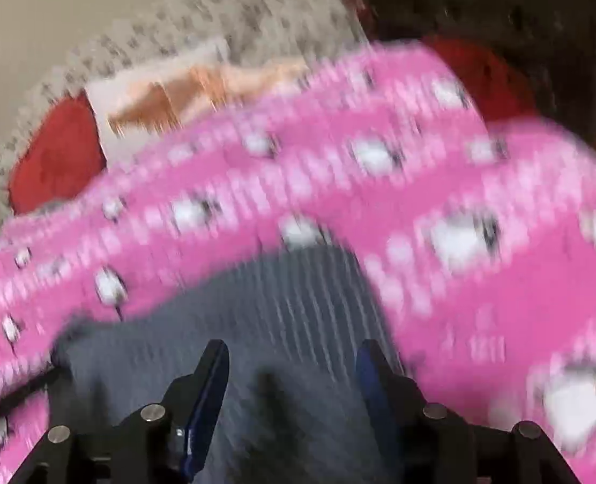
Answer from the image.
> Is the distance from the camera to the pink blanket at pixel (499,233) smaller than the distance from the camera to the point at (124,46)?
Yes.
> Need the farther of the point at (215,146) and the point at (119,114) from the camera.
The point at (119,114).
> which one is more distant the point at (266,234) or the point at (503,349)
The point at (266,234).
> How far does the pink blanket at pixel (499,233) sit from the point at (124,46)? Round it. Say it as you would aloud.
Forty inches.
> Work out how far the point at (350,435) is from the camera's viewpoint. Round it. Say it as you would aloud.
Five inches.
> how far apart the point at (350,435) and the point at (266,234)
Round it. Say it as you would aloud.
Seven inches.
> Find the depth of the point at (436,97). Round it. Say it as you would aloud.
Sixteen inches.
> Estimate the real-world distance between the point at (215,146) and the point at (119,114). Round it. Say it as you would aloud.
Eighteen inches.
